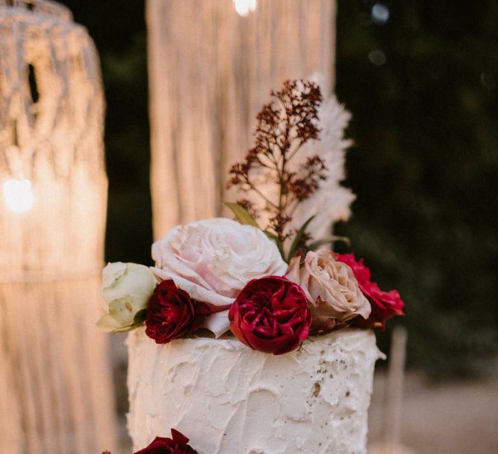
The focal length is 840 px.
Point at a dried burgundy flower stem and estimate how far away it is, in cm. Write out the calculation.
Position in the image: (280, 150)
Endpoints: (267, 227), (299, 80)
Span in pixels = sqrt((299 - 267)^2 + (227 - 80)^2) = 150 px
True span ≈ 10.7 cm
Distance from the camera = focal length * true span / span in pixels = 840 * 10.7 / 150 = 59.9 cm
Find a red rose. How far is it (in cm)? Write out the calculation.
Position in the image: (270, 315)
Endpoints: (230, 308), (310, 322)
Span in pixels = sqrt((310 - 230)^2 + (322 - 308)^2) = 81 px
True span ≈ 5.0 cm
Distance from the camera = focal length * true span / span in pixels = 840 * 5.0 / 81 = 51.9 cm
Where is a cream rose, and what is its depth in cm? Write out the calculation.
Position in the image: (215, 262)
Endpoints: (155, 262), (285, 263)
Span in pixels = sqrt((285 - 155)^2 + (263 - 262)^2) = 130 px
True span ≈ 8.3 cm
Distance from the camera = focal length * true span / span in pixels = 840 * 8.3 / 130 = 53.6 cm
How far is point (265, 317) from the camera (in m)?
0.508
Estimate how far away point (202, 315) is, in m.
0.543
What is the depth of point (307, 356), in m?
0.537
